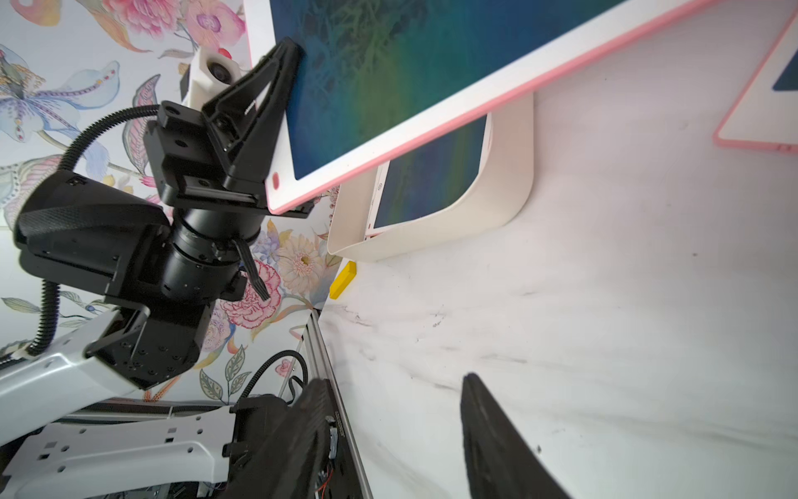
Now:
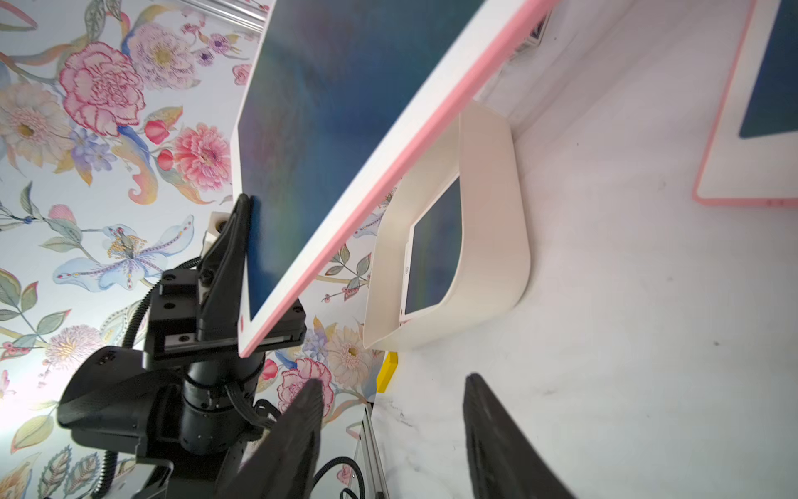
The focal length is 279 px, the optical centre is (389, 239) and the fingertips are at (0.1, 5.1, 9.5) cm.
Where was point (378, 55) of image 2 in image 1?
out of view
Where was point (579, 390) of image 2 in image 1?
[557, 291]
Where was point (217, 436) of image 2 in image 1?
[203, 289]
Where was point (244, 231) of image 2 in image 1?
[289, 82]
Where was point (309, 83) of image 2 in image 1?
out of view
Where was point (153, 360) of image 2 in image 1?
[176, 196]
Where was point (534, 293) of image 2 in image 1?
[528, 213]
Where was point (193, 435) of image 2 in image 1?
[178, 283]
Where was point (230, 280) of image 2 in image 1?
[268, 131]
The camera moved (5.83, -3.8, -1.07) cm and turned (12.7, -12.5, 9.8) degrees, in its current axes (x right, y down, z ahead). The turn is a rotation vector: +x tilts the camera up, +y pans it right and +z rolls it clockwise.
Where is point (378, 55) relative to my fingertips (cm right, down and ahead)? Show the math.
In image 1: out of view, so can't triangulate
Depth by eye ≈ 8.8 cm
Right of the camera ≈ -0.4 cm
Down from the camera ≈ -5.4 cm
From the fingertips = (right, down, depth) - fingertips = (-0.4, -5.4, 8.8) - (0.1, 5.1, 9.5) = (-0.5, -10.5, -0.7) cm
Would closing now pinch that exact spot? no
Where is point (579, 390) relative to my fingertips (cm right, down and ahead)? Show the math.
In image 1: (557, 291)
Lens distortion: small
Without the rotation = (557, 291) rotated by (-12.7, 12.5, -9.8) degrees = (685, 332)
Parallax in x = 685 - 579 = 106 px
Pixels from centre = 685 - 389 = 296 px
Depth = (focal length × move right - pixels from centre × move ahead) / parallax = (279 × 5.83 - 296 × (-1.07)) / 106 = (1626.57 - (-316.72)) / 106 = 1943.29 / 106 = 18.3 cm
Right of the camera ≈ 12.5 cm
Down from the camera ≈ 9.2 cm
From the fingertips = (right, down, depth) - fingertips = (12.5, 9.2, 18.3) - (0.1, 5.1, 9.5) = (12.4, 4.1, 8.8) cm
Would closing now pinch that exact spot? no
